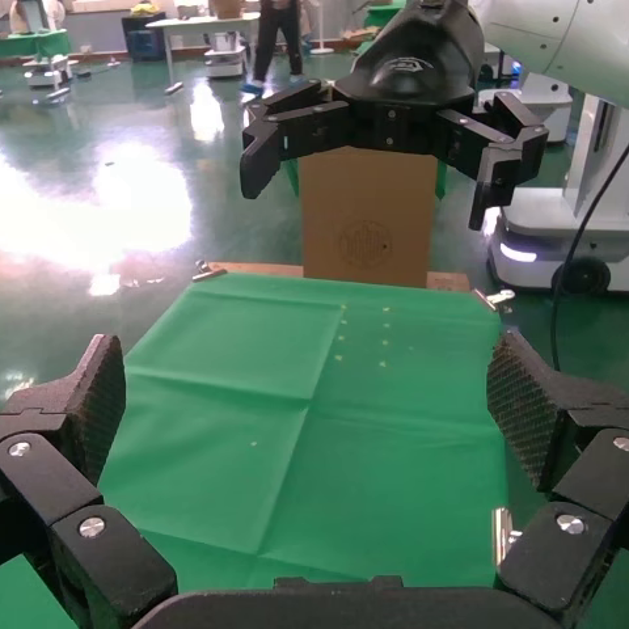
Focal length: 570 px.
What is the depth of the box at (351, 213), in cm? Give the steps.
Real size ≈ 38.7 cm
Endpoints: (301, 209), (432, 221)
Size in pixels = √((432 - 301)² + (221 - 209)²) = 132 px
Depth = focal length × real size / size in pixels = 570 × 38.7 / 132 = 167.1 cm
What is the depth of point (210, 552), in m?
0.619
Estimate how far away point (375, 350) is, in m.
0.931
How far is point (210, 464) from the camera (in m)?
0.724
